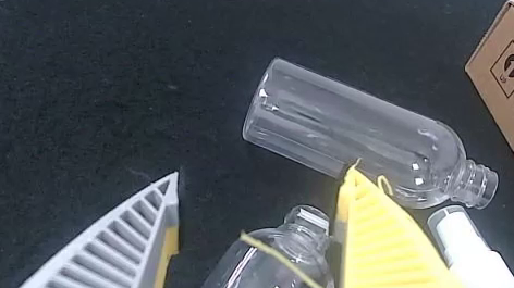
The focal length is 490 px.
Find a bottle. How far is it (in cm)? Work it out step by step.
Location: (307, 117)
Endpoints: (253, 97), (493, 192)
Apparent span = sqrt((493 - 253)^2 + (192 - 97)^2) = 258 px
Real span ≈ 11.6 cm
Depth = focal length * real span / apparent span = 490 * 11.6 / 258 = 22.0 cm
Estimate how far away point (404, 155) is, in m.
0.224
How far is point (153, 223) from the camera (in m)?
0.112
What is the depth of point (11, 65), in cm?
26.2
